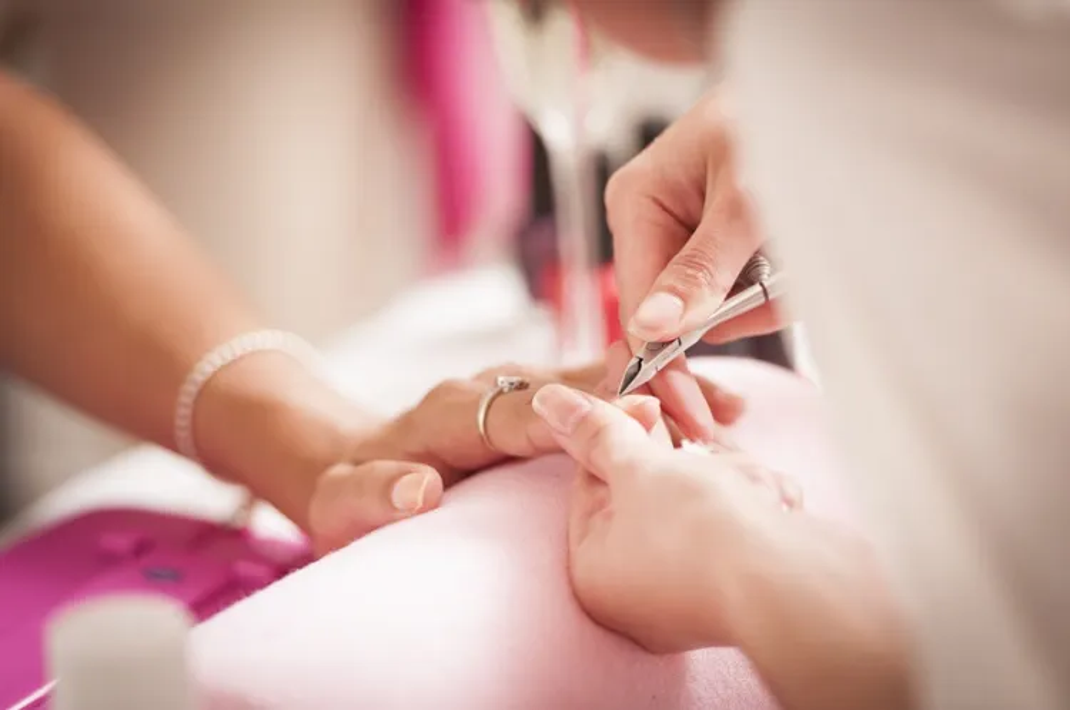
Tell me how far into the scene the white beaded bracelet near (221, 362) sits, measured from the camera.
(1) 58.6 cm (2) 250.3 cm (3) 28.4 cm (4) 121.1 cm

1

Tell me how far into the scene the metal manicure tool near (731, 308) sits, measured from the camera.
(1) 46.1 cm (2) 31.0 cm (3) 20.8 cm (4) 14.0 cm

1

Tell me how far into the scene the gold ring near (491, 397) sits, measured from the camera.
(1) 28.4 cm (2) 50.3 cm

2

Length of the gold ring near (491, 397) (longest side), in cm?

2.0 cm

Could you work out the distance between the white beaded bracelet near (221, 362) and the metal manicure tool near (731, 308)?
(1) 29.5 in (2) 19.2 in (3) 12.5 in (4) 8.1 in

4

